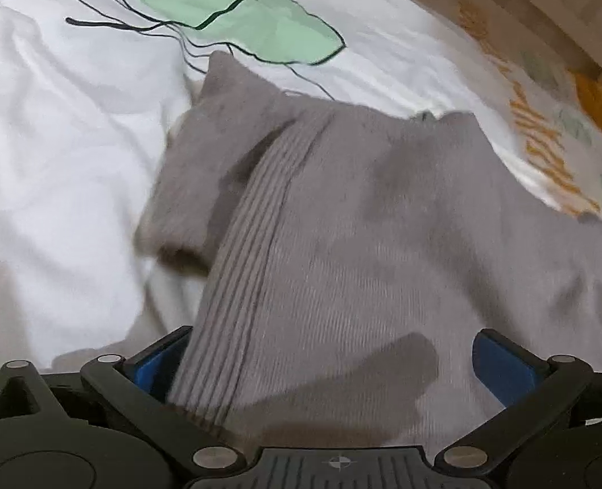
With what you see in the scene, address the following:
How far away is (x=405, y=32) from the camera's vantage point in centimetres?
52.0

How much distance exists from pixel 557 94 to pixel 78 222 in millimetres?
1034

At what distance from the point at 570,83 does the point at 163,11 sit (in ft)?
3.50

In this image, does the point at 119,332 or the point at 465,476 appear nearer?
the point at 465,476

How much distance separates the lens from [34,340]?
0.11 metres

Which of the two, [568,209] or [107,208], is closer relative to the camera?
[107,208]

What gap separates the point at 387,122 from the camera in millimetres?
210

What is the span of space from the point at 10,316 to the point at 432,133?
21.0 centimetres

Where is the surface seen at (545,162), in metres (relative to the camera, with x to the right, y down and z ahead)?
(0.311, -0.105, 0.467)

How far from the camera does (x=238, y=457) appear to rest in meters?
0.06

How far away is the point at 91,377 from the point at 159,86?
0.548ft

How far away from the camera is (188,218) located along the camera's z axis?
0.493ft

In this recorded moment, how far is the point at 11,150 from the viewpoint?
0.460 feet

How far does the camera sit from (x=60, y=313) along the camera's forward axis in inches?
4.53

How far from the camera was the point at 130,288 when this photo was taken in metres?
0.13

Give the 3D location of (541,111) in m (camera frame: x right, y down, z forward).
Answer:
(0.438, -0.246, 0.655)

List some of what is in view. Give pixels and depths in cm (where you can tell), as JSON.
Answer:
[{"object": "bed", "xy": [3, 95], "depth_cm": 15.3}, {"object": "grey sweater", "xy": [400, 243]}]

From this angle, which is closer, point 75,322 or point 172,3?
point 75,322
